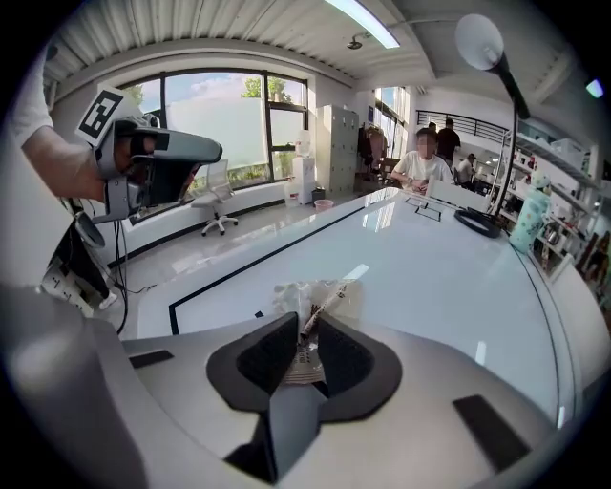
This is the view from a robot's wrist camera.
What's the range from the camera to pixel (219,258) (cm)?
approximately 19 cm
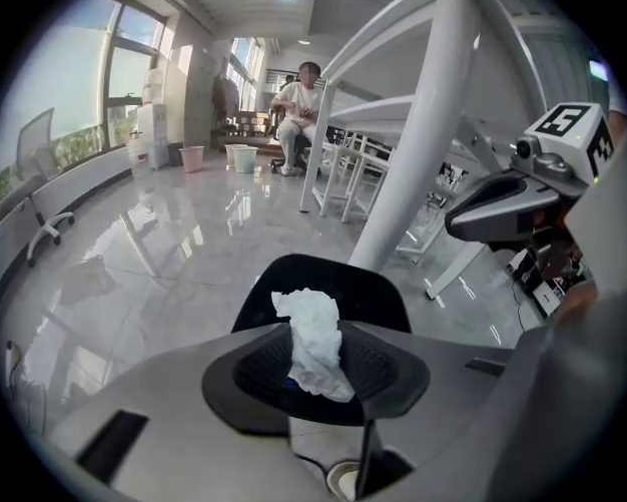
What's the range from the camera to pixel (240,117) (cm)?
approximately 264 cm
